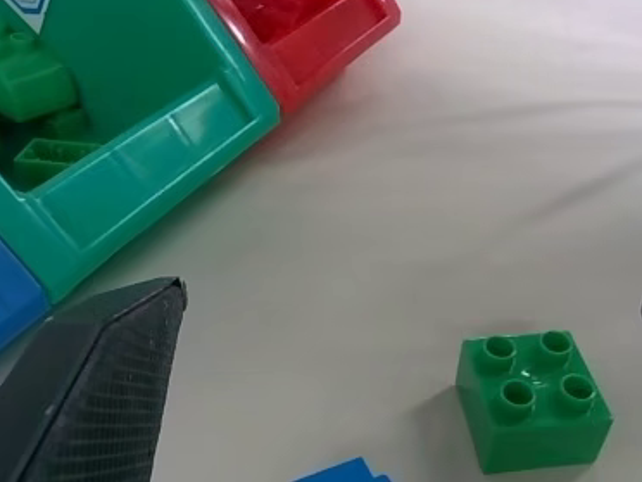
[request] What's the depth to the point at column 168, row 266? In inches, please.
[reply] 9.3 inches
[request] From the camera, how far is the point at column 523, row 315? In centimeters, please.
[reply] 21.3 centimeters
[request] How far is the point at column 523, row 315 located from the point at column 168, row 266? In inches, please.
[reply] 4.7 inches
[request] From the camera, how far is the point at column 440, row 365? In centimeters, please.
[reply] 19.7 centimeters
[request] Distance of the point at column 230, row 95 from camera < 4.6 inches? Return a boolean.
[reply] False
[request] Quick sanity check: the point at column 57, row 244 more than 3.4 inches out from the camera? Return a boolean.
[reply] True
